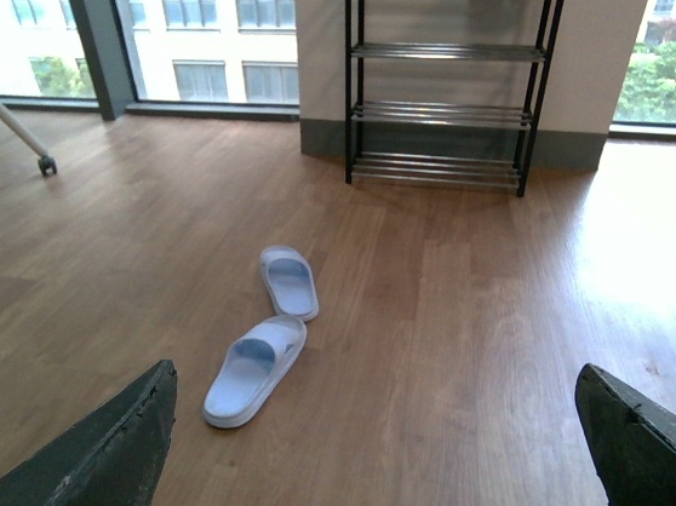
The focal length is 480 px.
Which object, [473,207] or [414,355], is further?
[473,207]

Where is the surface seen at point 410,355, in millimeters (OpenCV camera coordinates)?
(124, 176, 823)

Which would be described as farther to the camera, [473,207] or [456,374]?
[473,207]

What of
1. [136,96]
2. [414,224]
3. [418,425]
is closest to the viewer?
[418,425]

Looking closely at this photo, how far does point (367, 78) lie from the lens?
1.47m

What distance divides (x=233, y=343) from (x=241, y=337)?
0.02 m

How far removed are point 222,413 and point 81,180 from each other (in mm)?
1055

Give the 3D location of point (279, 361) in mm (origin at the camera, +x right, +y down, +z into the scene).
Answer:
(-94, 174, 769)

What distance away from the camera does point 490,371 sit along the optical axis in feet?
2.59

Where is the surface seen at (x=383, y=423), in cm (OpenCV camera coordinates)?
(6.7, 25.1, 70.3)

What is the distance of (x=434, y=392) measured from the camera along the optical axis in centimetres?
75.1

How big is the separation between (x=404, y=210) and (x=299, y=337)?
595 mm

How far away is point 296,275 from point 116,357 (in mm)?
364

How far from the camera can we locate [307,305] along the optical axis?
90.5 cm

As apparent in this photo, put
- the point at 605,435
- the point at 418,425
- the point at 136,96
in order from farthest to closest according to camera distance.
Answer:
the point at 136,96
the point at 418,425
the point at 605,435

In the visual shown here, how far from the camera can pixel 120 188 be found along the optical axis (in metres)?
1.40

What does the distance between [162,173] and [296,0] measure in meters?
0.64

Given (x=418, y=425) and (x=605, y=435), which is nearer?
(x=605, y=435)

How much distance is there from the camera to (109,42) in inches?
73.55

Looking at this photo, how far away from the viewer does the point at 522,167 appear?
1388mm

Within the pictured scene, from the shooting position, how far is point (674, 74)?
164.6cm

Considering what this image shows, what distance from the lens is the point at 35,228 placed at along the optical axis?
3.925 feet

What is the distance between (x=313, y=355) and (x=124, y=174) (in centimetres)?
99.2
